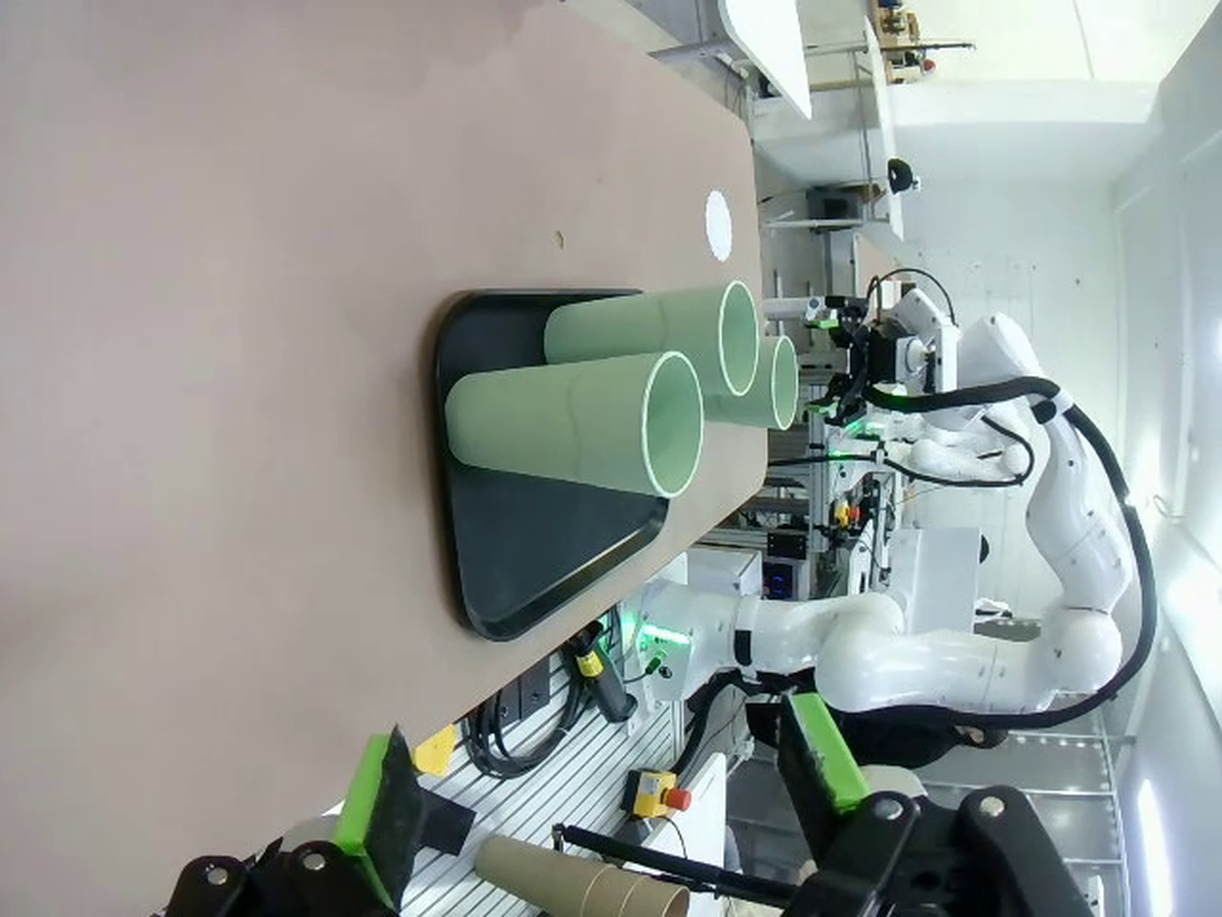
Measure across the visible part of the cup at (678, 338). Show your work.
Actual size ≈ 17.1 cm
Edge pixels: (545, 338), (758, 338)
Size in pixels = 758 - 545 = 213 px
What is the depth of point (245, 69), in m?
0.293
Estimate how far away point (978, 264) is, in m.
4.456
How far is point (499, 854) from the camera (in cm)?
72.9
